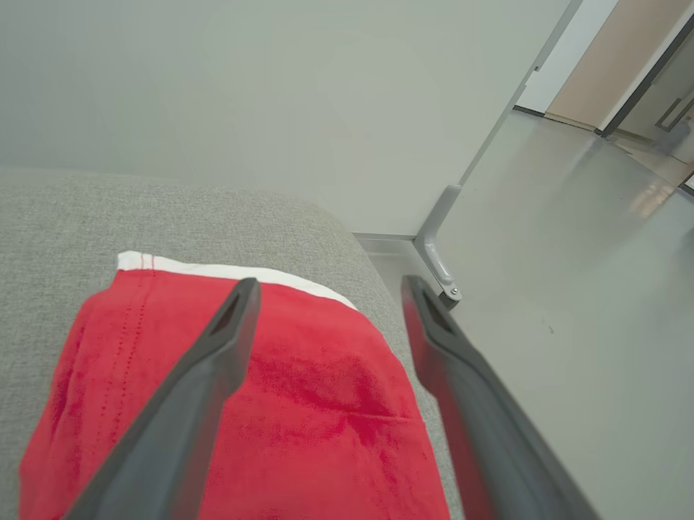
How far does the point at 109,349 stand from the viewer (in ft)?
0.417

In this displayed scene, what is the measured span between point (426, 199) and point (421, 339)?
79.5cm

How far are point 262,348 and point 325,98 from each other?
536 millimetres

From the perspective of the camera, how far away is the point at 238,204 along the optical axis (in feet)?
1.047

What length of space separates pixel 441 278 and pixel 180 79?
2.269 ft

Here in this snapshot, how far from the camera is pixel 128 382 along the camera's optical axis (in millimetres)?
119

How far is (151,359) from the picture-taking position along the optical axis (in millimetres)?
130

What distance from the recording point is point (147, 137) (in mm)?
526

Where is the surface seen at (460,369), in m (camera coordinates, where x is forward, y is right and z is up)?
(0.078, 0.024, -0.023)

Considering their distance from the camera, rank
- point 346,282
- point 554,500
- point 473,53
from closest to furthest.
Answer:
point 554,500, point 346,282, point 473,53

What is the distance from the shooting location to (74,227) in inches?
8.79

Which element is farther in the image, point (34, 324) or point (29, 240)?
point (29, 240)

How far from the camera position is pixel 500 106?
73.8cm

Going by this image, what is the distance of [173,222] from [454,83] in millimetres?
598

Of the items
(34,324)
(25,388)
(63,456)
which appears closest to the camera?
(63,456)

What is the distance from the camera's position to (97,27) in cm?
41.7

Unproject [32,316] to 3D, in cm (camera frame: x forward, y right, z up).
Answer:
(16.9, -16.2, -3.0)

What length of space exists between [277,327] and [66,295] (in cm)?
12.5

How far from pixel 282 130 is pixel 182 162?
0.176 meters

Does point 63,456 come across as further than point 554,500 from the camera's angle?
Yes

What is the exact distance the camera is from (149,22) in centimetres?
43.6

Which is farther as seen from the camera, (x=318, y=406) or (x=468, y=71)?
(x=468, y=71)

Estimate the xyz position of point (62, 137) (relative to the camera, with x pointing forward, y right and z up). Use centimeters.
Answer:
(48.3, -41.6, 18.0)
